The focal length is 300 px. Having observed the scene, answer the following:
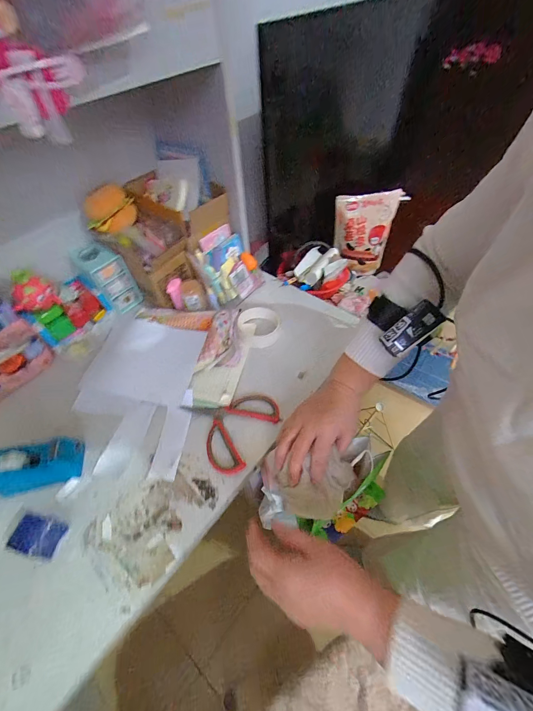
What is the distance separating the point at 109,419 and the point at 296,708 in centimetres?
54.2

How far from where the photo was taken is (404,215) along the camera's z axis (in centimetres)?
103.1

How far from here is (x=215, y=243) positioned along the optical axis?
602mm

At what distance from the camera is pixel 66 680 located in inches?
12.11

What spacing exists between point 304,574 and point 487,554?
0.241m

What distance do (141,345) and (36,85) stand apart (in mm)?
373

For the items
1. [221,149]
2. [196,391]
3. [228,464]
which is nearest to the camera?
[228,464]

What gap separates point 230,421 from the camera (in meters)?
0.475

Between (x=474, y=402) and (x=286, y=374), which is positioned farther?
(x=286, y=374)

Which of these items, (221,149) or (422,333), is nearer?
(422,333)

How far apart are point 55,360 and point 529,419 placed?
656 millimetres

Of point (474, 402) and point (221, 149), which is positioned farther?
point (221, 149)

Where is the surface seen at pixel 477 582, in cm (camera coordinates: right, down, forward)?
(28.0, 30.1, 40.6)

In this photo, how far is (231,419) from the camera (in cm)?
47.6

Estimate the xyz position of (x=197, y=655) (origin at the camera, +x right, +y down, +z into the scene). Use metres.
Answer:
(-0.201, 0.871, 0.875)

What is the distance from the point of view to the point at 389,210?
0.823 meters

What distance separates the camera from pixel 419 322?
337mm

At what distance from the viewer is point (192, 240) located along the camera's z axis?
565mm

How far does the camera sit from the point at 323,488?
403mm

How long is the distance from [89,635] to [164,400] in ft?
0.939

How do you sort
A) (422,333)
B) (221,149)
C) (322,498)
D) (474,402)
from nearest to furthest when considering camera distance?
1. (474,402)
2. (422,333)
3. (322,498)
4. (221,149)

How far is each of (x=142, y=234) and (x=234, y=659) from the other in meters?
1.172

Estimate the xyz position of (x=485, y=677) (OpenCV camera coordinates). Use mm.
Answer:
(138, 203, 194)
